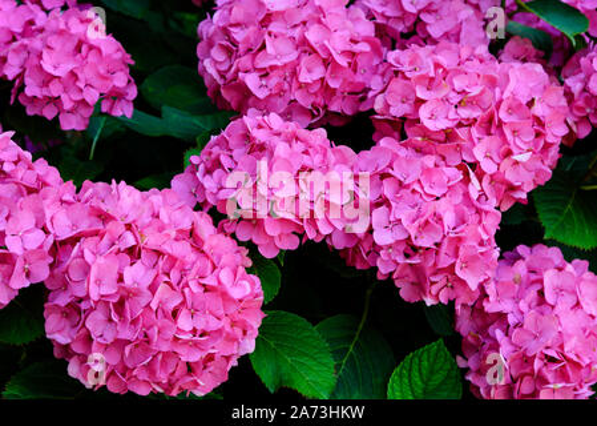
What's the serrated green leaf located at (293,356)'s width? 0.071 metres.
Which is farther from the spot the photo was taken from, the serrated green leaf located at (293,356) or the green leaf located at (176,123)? The green leaf.
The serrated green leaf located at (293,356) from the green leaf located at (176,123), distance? 0.249 metres.
